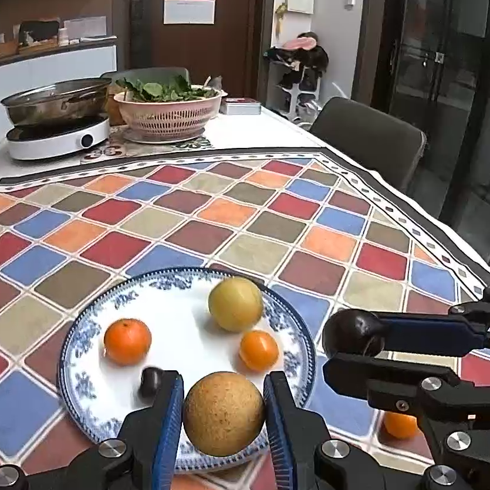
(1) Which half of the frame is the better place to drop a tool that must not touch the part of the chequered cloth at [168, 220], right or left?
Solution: right
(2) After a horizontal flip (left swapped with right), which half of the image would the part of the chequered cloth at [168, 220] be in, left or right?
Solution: right
